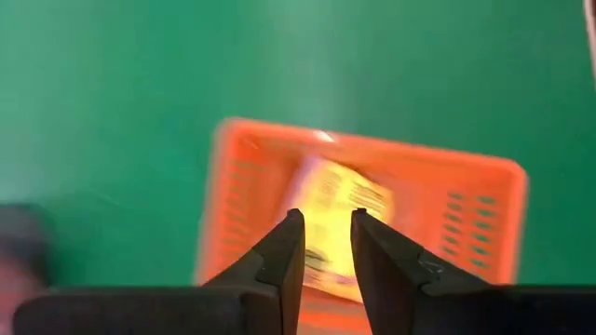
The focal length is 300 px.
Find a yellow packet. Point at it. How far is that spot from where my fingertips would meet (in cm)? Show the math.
Where the fingertips would meet: pixel (328, 223), depth: about 11.0 cm
Yellow packet: pixel (333, 191), depth: about 18.8 cm
Forward = object depth - fingertip depth = 18.8 - 11.0 = 7.8 cm
Right of the fingertips: about 1.1 cm
Down from the fingertips: about -0.6 cm
Straight-line distance = sqrt(forward^2 + right^2 + down^2) = sqrt(7.8^2 + 1.1^2 + (-0.6)^2) = 7.9 cm
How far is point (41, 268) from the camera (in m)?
0.205
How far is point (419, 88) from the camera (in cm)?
21.1
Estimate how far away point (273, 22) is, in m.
0.212
